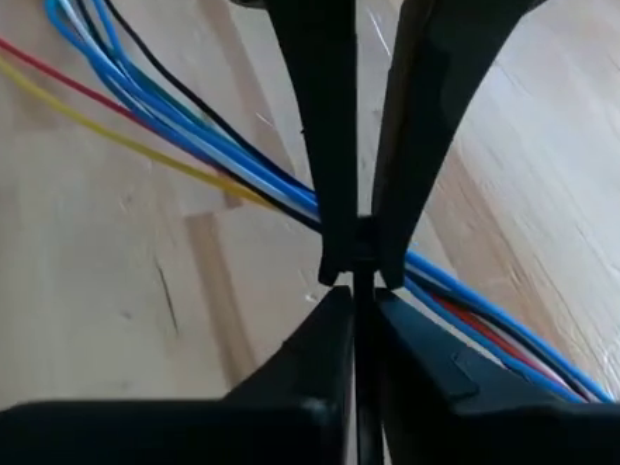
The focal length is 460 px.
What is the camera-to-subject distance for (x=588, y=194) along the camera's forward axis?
0.200 metres

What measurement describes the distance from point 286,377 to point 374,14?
0.210 m

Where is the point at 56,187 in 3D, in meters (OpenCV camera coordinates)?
(-0.078, -0.014, 0.143)

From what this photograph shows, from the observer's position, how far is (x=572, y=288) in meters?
0.172

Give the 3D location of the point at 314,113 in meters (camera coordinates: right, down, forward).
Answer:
(0.001, -0.023, 0.088)

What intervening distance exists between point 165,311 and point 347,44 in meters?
0.090

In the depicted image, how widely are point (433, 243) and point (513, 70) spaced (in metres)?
0.125

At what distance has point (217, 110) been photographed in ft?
0.567

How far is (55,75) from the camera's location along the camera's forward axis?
0.164 m

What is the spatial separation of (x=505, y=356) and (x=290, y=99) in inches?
4.89

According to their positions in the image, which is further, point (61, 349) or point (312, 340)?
point (61, 349)

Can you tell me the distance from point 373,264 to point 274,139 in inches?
3.47

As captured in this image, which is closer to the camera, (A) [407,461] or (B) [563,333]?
(A) [407,461]

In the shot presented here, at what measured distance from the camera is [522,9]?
79 mm

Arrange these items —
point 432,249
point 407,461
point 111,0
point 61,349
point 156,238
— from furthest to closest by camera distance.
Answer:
point 111,0
point 432,249
point 156,238
point 61,349
point 407,461

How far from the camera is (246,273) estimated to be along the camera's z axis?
0.144 meters

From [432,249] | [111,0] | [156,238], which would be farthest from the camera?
[111,0]

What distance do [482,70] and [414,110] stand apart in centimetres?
1.5

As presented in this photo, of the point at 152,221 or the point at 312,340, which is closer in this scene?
the point at 312,340

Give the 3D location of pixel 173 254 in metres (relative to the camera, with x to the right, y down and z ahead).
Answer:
(-0.042, 0.007, 0.141)

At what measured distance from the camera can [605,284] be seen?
177 millimetres

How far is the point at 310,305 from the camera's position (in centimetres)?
14.4

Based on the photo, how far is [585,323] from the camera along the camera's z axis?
0.166 metres
